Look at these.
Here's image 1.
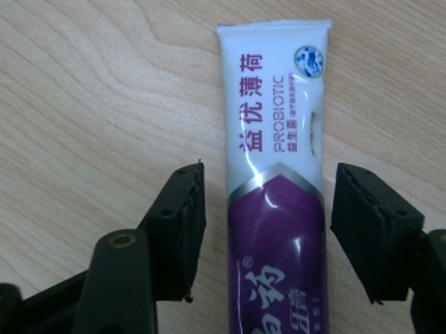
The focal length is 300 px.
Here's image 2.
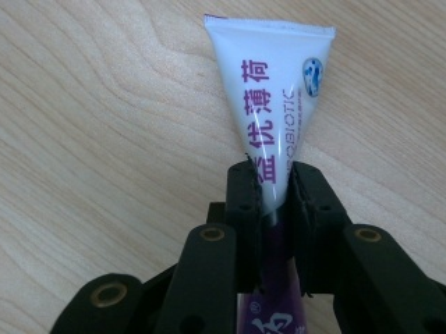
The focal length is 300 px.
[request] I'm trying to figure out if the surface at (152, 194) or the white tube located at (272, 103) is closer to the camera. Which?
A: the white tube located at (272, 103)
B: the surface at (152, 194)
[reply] A
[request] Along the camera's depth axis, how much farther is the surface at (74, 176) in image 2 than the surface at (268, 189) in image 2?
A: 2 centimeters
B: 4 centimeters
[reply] B
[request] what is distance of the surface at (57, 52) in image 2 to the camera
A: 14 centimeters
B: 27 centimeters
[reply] A
